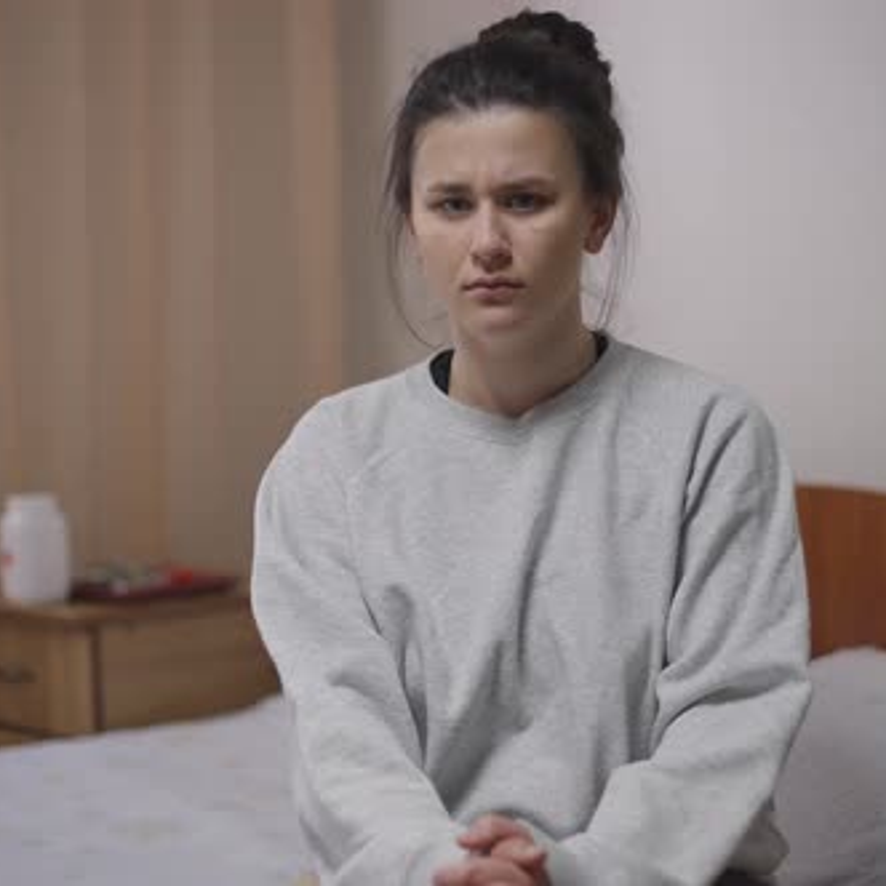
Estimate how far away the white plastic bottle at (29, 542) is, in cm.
296.6
